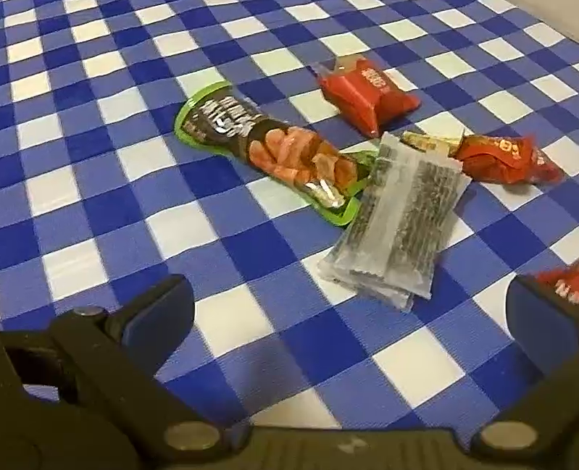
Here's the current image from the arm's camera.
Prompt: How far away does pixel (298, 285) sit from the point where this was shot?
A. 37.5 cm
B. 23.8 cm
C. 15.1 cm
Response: B.

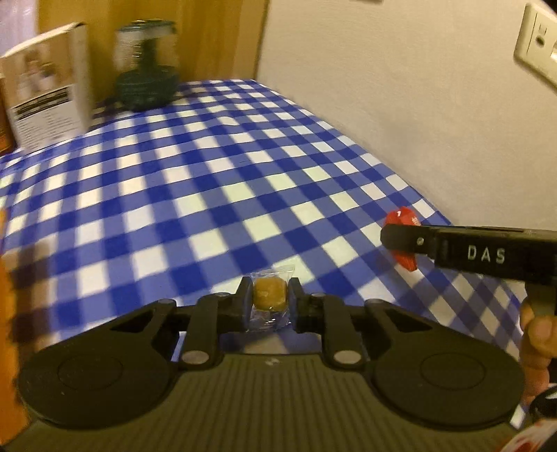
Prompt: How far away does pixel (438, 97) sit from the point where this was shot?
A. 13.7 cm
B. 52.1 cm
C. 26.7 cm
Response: C.

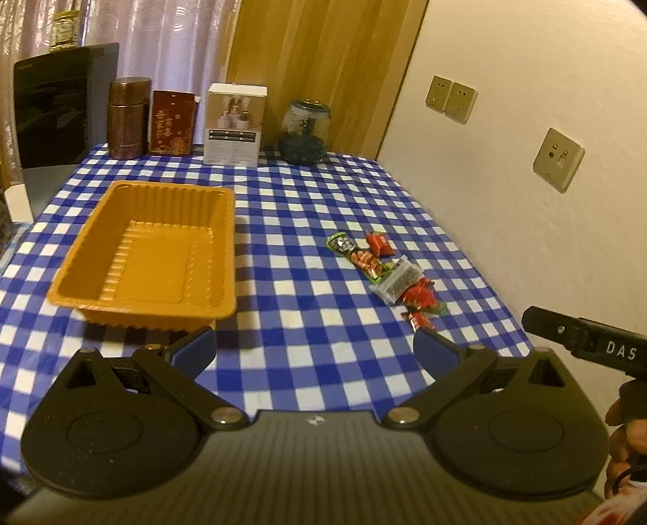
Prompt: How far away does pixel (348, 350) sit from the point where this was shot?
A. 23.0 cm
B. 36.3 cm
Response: B.

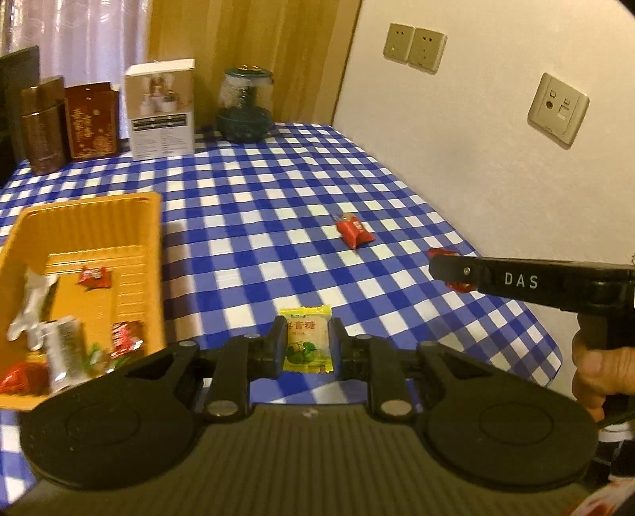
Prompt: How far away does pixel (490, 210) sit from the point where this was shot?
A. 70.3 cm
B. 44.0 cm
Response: B.

